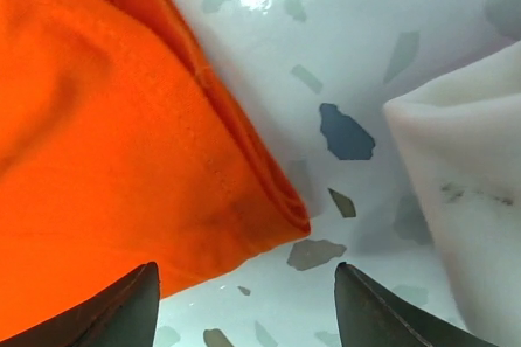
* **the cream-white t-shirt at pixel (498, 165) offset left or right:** right by 5.2 cm
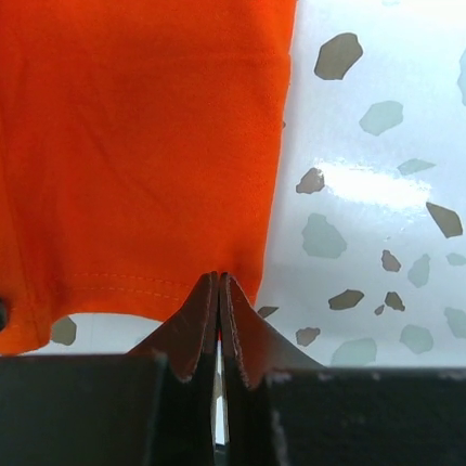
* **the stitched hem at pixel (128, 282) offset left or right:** left by 3.6 cm
